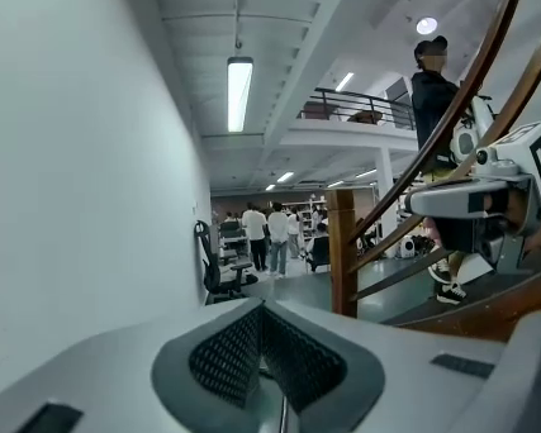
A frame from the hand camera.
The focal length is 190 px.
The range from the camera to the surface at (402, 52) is 2.5 m.
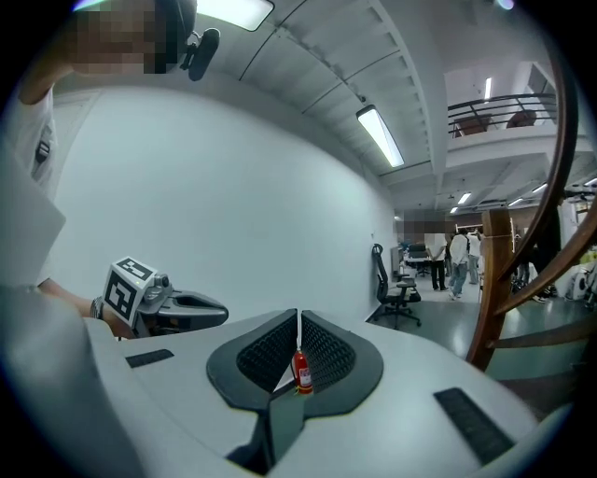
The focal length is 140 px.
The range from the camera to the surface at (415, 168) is 2.2 m.
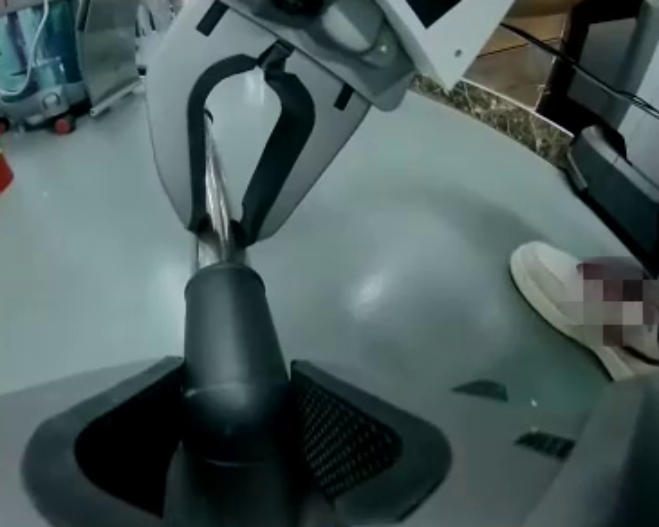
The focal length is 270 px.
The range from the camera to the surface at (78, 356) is 0.2 m.
